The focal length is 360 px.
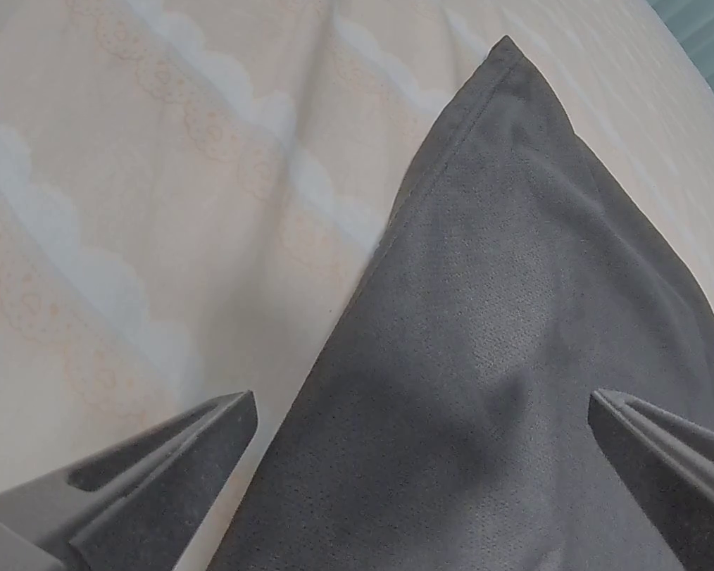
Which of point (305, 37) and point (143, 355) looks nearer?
point (143, 355)

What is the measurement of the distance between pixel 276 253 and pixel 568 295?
5.23 inches

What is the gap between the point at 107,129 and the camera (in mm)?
104

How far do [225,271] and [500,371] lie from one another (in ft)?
0.338

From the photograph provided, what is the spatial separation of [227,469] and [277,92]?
126mm

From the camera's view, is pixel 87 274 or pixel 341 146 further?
pixel 341 146

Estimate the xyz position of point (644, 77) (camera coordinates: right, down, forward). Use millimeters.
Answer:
(384, -272, 346)

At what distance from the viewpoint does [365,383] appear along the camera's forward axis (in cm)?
11.5

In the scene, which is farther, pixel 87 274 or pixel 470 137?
pixel 470 137

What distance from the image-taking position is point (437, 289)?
0.130 meters

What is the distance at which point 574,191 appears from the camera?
0.176 m

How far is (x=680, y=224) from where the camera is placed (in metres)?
0.265

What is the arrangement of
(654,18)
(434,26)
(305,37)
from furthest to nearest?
(654,18), (434,26), (305,37)

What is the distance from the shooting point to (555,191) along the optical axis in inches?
6.65

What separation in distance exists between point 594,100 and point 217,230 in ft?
1.014

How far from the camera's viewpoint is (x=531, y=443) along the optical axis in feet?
0.436

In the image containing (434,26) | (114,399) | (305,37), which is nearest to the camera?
(114,399)

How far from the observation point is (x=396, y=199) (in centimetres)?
14.3

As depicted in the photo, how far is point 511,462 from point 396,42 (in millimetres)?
200

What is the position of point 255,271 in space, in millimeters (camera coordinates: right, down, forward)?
(-32, -4, 116)

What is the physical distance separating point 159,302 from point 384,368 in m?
0.071

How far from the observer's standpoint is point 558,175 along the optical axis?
0.564 ft

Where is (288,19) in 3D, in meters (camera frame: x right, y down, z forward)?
(-0.035, -0.116, 0.138)
